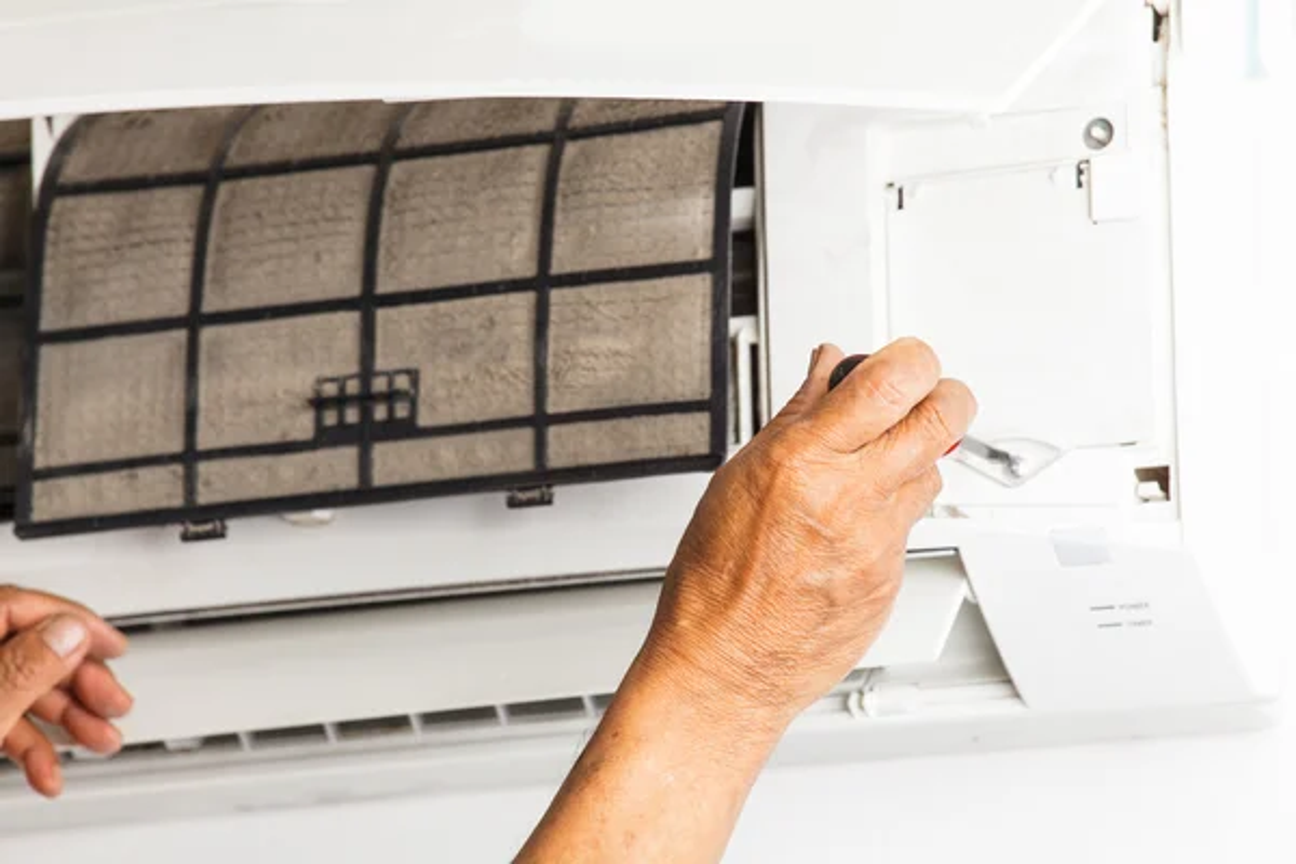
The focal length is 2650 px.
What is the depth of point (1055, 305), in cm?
107.5
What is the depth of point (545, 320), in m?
1.105
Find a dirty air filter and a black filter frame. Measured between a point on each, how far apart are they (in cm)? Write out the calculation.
Dirty air filter: at (374, 307), depth ≈ 112.8 cm
Black filter frame: at (366, 333), depth ≈ 112.8 cm
Offset across the image ≈ 1.2 cm
Depth offset = 112.8 - 112.8 = 0.0 cm
Total distance = √(offset across the image² + depth offset²) = √(1.2² + 0.0²) = 1.2 cm
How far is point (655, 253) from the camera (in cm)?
109.2
